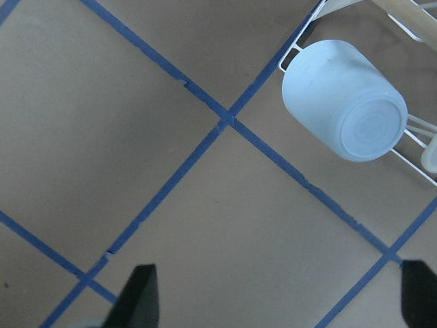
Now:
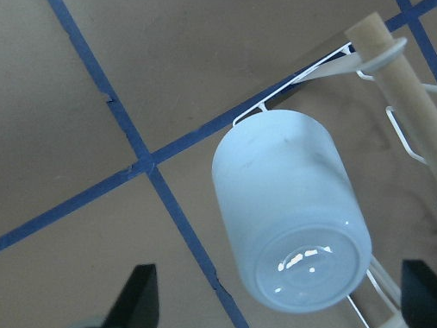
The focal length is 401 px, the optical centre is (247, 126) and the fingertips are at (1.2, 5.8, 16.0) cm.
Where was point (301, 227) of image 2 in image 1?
[359, 104]
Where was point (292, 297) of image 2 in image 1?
[367, 149]
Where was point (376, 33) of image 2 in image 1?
out of view
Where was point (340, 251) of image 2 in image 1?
[387, 111]
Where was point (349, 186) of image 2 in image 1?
[380, 74]
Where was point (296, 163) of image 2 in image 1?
[341, 70]
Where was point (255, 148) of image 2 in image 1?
[310, 72]
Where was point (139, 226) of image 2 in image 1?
[238, 163]
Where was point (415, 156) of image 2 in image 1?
[420, 40]
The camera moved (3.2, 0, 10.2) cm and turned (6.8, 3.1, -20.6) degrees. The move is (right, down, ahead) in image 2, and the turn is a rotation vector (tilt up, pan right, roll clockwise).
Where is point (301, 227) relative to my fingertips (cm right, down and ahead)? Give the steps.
Match in image 1: (359, 104)
Lens distortion: small
Without the rotation = (359, 104) rotated by (-6.8, -3.1, 20.6) degrees = (329, 187)
Shift in y = 187 − 227 = -40 px
Pixels from centre = 187 − 126 = 61 px
Depth = (focal length × move down − pixels from centre × move ahead) ÷ shift = (401 × 0 − 61 × 10.2) ÷ (-40) = (0 − 622.2) ÷ (-40) = -622.2 ÷ (-40) = 15.6 cm
Right of the camera = (x − centre x) × depth ÷ focal length = (301 − 247) × 15.6 ÷ 401 = 2.1 cm
Down from the camera = (y − centre y) × depth ÷ focal length = (227 − 126) × 15.6 ÷ 401 = 3.9 cm
From the fingertips = (right, down, depth) − fingertips = (2.1, 3.9, 15.6) − (1.2, 5.8, 16.0) = (0.9, -1.9, -0.4) cm
If I closed now, would that point be between the fingertips? no
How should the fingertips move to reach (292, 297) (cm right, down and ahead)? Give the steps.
Match in image 1: (367, 149)
Lens distortion: small
Without the rotation = (367, 149) rotated by (-6.8, -3.1, 20.6) degrees = (322, 233)
Shift in y = 233 − 297 = -64 px
Pixels from centre = 233 − 126 = 107 px
Depth = (focal length × move down − pixels from centre × move ahead) ÷ shift = (401 × 0 − 107 × 10.2) ÷ (-64) = (0 − 1091.4) ÷ (-64) = -1091.4 ÷ (-64) = 17.1 cm
Right of the camera = (x − centre x) × depth ÷ focal length = (292 − 247) × 17.1 ÷ 401 = 1.9 cm
Down from the camera = (y − centre y) × depth ÷ focal length = (297 − 126) × 17.1 ÷ 401 = 7.3 cm
From the fingertips = (right, down, depth) − fingertips = (1.9, 7.3, 17.1) − (1.2, 5.8, 16.0) = (0.7, 1.5, 1.1) cm
If I closed now, would that point be between the fingertips? maybe
